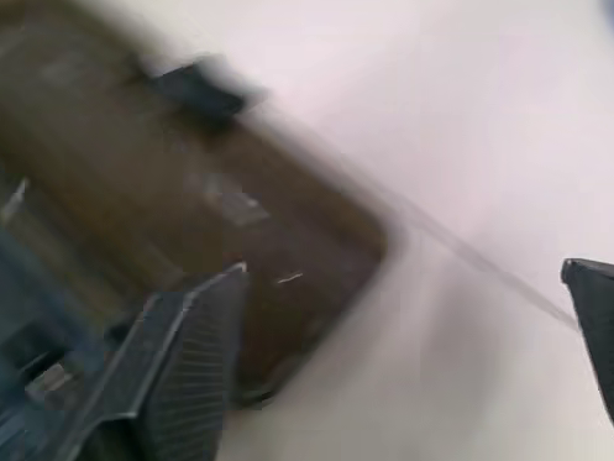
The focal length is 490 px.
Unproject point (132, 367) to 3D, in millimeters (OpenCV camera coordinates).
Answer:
(-22, 17, 62)

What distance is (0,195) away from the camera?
0.525ft

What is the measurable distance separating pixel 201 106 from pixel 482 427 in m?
0.15

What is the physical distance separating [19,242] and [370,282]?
0.11 metres

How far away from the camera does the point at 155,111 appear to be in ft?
0.65

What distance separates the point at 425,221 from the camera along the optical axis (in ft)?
0.61

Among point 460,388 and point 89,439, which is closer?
point 89,439

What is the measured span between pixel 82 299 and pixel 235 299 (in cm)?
6.9

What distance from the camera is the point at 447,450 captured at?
13.6 cm

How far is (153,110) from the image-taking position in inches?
7.76

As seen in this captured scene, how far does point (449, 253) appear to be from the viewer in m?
0.18

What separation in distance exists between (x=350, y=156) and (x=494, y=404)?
10.7cm

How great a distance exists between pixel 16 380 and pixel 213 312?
0.08 metres

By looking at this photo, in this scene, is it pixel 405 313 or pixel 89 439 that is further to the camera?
pixel 405 313

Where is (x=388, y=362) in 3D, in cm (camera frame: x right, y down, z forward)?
(2.6, 4.2, 15.1)

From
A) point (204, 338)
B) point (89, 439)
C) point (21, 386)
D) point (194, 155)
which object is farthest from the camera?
point (194, 155)

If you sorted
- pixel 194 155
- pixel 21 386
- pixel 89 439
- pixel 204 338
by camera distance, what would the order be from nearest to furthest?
pixel 89 439, pixel 204 338, pixel 21 386, pixel 194 155

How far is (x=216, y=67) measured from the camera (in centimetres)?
21.5

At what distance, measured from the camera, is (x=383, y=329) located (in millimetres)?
157

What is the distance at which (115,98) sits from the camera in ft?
0.65

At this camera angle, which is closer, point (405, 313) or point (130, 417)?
point (130, 417)

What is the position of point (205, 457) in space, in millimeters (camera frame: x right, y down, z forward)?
(-15, 35, 73)
